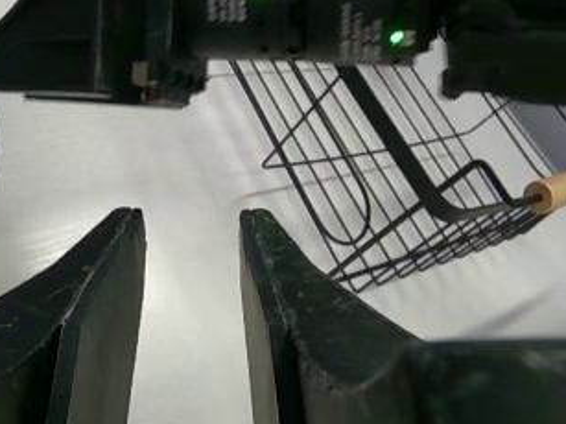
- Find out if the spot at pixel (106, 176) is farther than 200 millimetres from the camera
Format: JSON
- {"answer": true}
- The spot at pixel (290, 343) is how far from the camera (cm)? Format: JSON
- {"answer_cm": 8.0}
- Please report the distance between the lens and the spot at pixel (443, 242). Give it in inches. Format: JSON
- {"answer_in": 24.6}
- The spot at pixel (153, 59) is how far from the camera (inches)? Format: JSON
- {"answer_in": 11.4}
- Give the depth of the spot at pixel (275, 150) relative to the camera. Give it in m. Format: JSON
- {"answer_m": 0.593}
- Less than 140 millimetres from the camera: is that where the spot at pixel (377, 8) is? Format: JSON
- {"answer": false}
